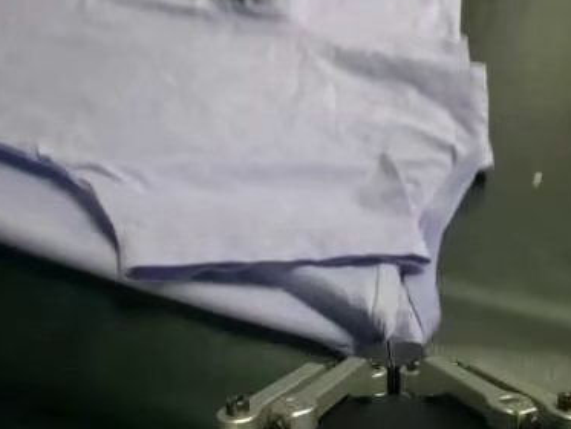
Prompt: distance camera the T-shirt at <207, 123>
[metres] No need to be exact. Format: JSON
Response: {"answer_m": 0.35}

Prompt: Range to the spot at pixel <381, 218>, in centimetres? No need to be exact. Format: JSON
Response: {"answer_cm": 28}

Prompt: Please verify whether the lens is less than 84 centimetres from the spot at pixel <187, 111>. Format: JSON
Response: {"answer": true}

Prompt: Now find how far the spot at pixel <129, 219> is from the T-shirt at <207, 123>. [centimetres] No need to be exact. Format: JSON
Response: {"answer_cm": 9}

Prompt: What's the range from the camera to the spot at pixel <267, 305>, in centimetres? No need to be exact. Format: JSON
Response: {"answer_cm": 26}

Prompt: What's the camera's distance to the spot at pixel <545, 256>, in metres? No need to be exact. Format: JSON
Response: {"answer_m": 0.26}

